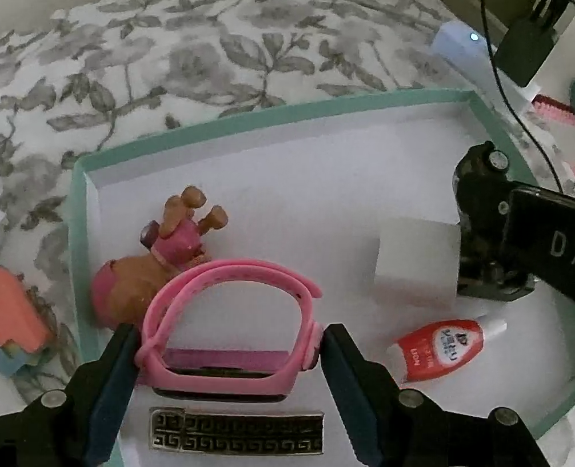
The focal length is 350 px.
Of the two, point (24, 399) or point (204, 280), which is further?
point (24, 399)

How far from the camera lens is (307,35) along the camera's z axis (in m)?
0.278

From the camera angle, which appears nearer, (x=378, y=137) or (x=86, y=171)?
(x=86, y=171)

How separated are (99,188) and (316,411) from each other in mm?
182

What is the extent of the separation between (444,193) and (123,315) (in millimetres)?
207

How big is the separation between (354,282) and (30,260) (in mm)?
196

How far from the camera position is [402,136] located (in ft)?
0.782

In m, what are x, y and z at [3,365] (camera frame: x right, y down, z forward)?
(-0.149, 0.072, 0.132)

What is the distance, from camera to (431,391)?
0.167m

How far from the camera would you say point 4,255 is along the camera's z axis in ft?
0.574

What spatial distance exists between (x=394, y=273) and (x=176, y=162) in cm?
14.2

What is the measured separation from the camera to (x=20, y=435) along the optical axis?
0.050 m

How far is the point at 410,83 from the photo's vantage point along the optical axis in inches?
10.79

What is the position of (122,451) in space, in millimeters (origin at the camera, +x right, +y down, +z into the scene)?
(-78, 110, 136)

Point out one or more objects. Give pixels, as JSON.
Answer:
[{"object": "band", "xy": [230, 300]}]

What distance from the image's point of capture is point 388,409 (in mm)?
77

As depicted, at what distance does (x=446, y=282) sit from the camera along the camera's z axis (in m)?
0.160

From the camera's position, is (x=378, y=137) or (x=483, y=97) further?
(x=483, y=97)
